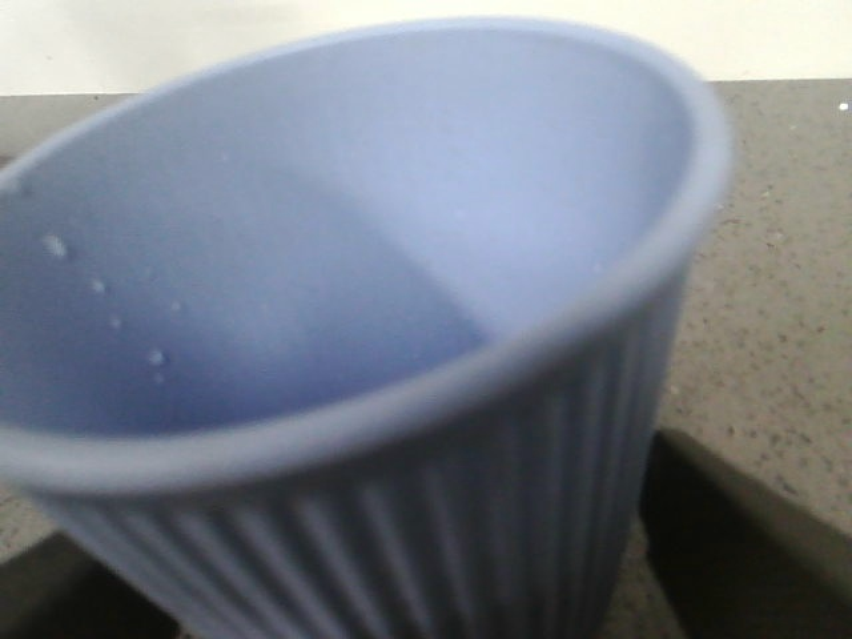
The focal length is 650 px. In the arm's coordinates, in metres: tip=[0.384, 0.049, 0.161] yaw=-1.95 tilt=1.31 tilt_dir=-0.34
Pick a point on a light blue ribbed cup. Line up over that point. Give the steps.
Light blue ribbed cup: at (341, 292)
Spot straight below the gripper: (462, 598)
Offset right in the picture ≈ -0.013 m
Offset up in the picture ≈ 0.025 m
Picture right, in the arm's axes = (cos(yaw), sin(yaw)) = (cos(-1.95), sin(-1.95)) = (-0.370, -0.929)
Picture up, in the arm's axes = (-sin(yaw), cos(yaw)) = (0.929, -0.370)
Move = offset right × picture right + offset up × picture up = -0.013 × (-0.370, -0.929) + 0.025 × (0.929, -0.370) = (0.028, 0.003) m
Target = tip + move = (0.384, 0.049) + (0.028, 0.003) = (0.412, 0.052) m
Distance to move = √(0.028² + 0.003²) = 0.028 m
Lined up before moving (within 0.02 m)? 0.028 ≥ 0.02, so no
